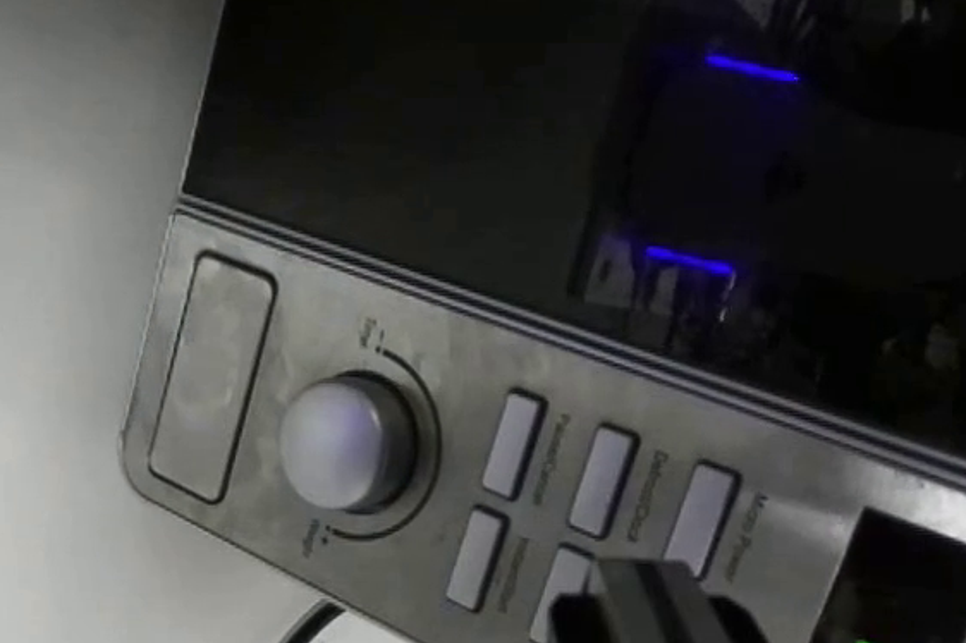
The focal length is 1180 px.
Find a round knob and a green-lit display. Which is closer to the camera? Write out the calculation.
Round knob: pixel (349, 446), depth ≈ 26.0 cm
Green-lit display: pixel (898, 599), depth ≈ 21.3 cm
Depths: 21.3 < 26.0
Answer: green-lit display
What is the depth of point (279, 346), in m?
0.282
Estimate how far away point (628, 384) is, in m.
0.237
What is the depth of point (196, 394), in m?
0.297
